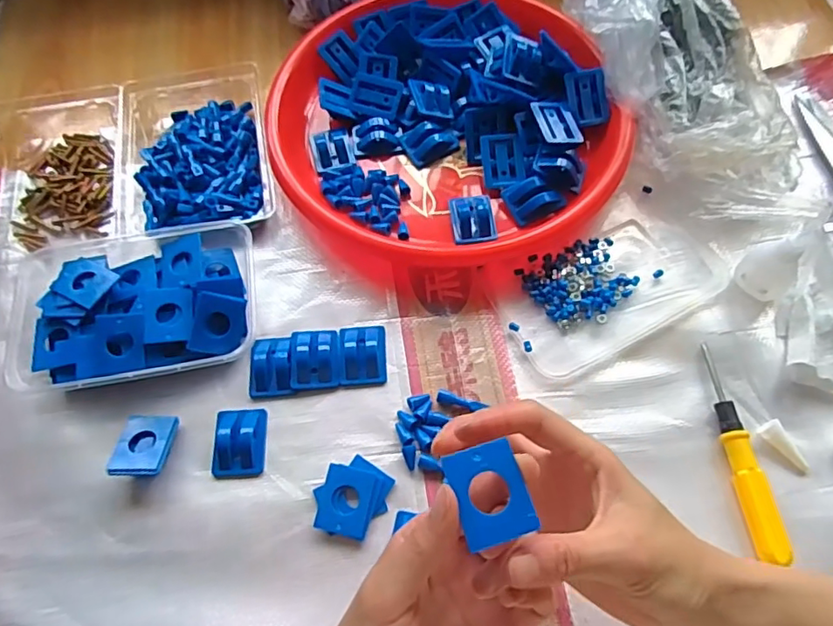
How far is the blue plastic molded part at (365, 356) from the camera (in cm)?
40.4
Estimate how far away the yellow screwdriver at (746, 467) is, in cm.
36.1
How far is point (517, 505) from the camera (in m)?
0.24
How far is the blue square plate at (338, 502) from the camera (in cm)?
36.3
